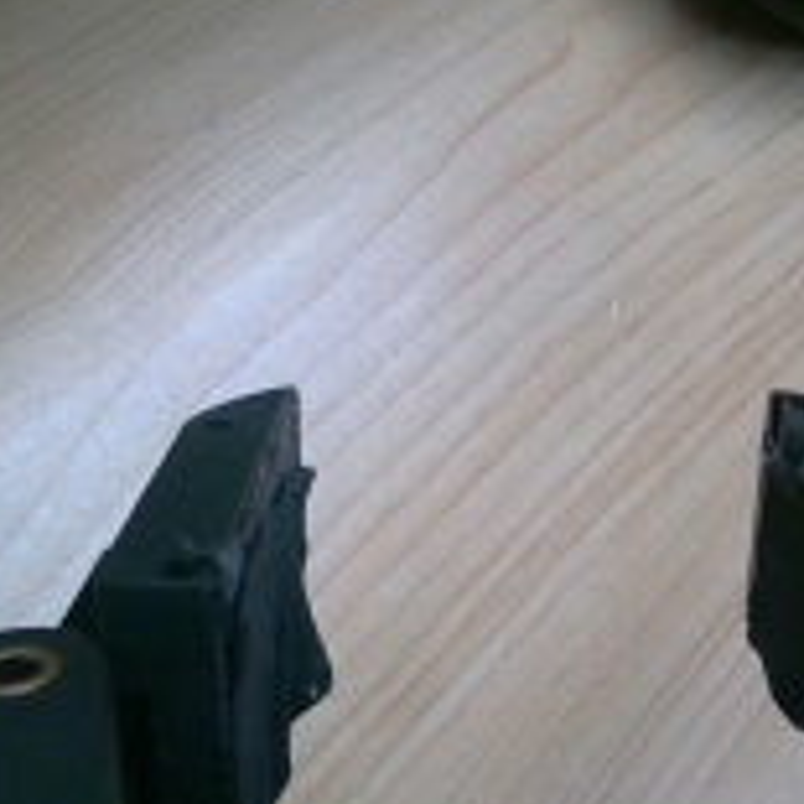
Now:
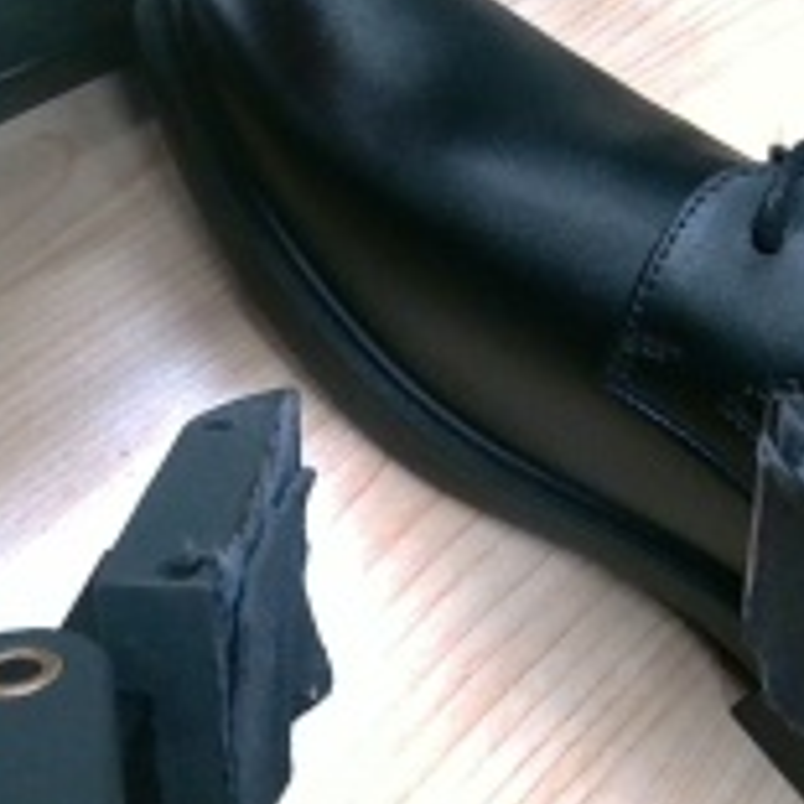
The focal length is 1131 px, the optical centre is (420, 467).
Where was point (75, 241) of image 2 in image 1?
out of view
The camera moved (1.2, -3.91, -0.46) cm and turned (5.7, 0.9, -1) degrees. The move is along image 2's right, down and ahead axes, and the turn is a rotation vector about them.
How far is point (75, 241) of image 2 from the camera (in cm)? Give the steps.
Same point in image 1: out of view, so can't triangulate
Depth ≈ 23.1 cm
